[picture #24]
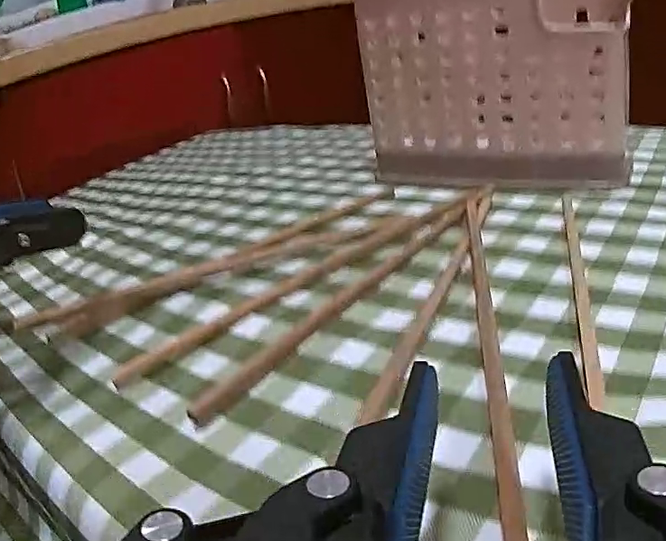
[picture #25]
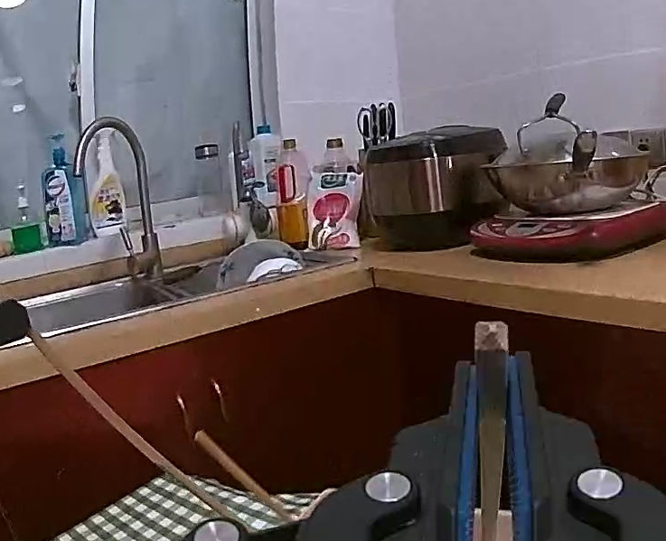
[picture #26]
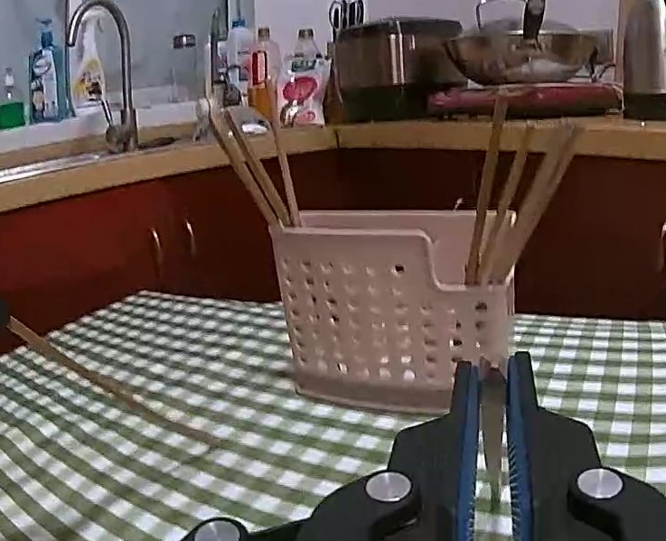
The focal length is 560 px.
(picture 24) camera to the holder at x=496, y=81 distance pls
About 32.1cm.
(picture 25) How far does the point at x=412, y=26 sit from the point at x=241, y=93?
Around 58.1cm, point to point.
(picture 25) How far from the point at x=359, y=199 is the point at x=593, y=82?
Close to 62.4cm.
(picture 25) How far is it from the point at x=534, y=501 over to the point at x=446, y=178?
Roughly 104.9cm.
